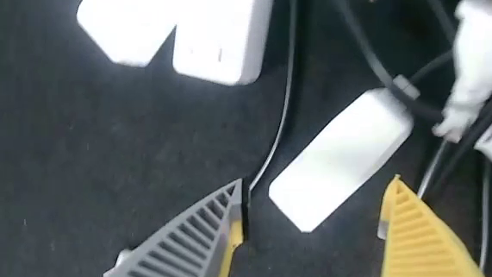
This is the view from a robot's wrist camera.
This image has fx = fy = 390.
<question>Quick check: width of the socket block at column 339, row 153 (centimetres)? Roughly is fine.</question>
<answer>2 cm</answer>
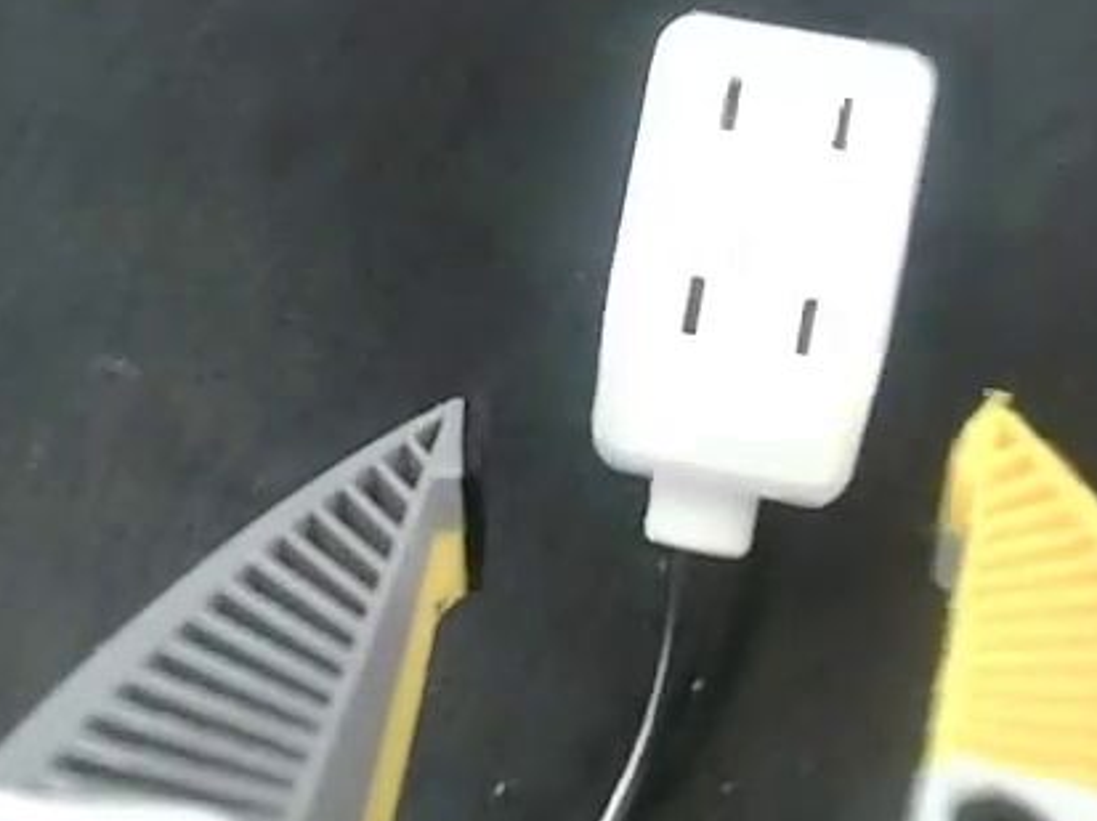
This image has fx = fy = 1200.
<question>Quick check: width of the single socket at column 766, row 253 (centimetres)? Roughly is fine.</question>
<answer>3 cm</answer>
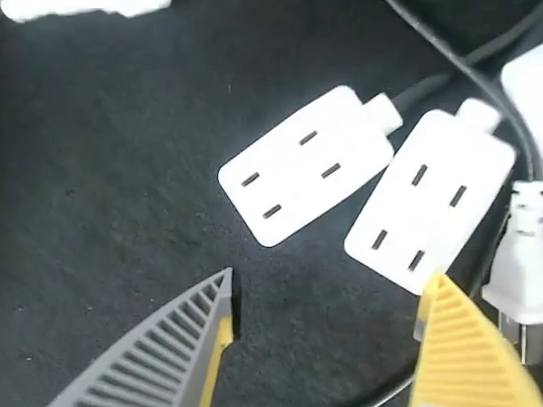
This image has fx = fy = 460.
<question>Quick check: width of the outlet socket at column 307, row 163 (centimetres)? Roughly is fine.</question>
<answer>3 cm</answer>
